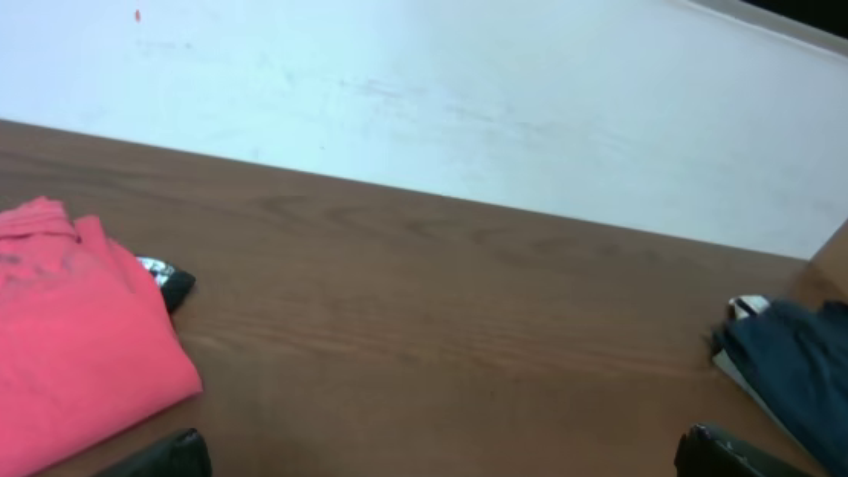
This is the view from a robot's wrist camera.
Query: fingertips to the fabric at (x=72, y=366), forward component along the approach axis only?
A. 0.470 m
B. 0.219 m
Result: B
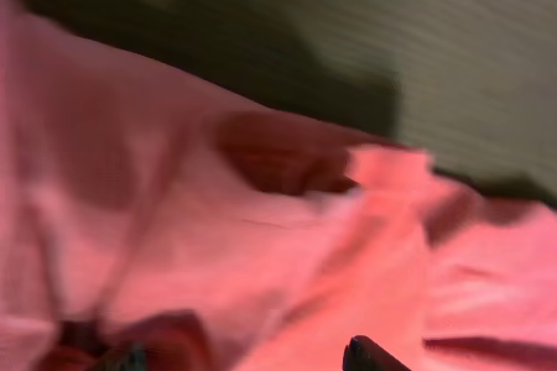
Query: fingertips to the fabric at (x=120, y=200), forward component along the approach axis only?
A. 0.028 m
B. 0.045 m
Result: B
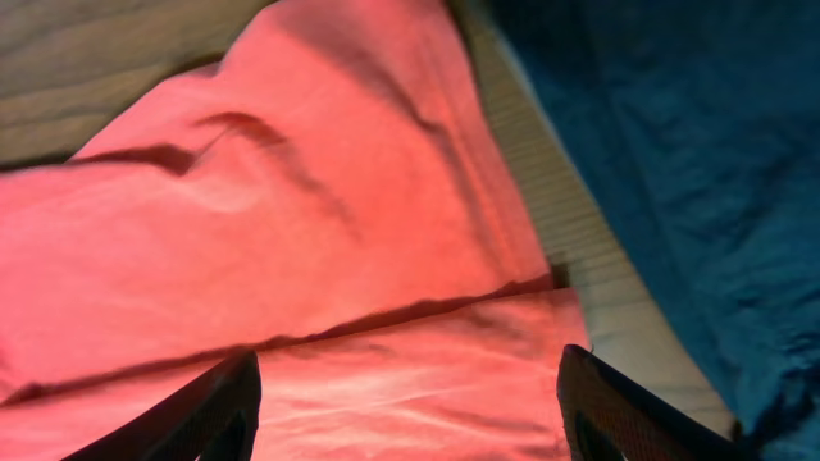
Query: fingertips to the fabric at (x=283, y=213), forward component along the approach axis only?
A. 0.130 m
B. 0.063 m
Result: A
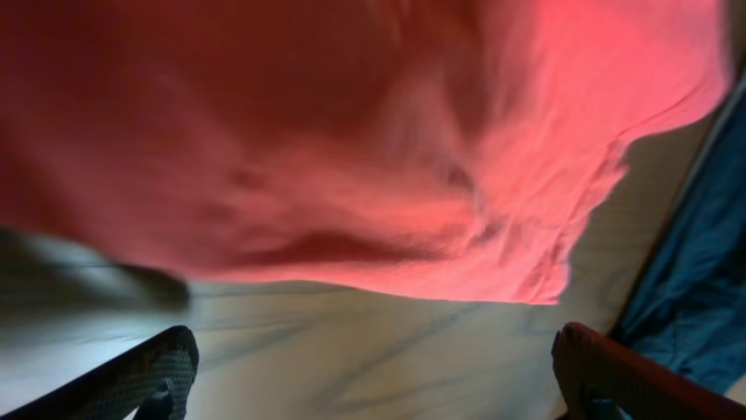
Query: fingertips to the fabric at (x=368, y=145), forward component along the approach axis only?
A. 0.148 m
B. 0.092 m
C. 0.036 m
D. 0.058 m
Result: C
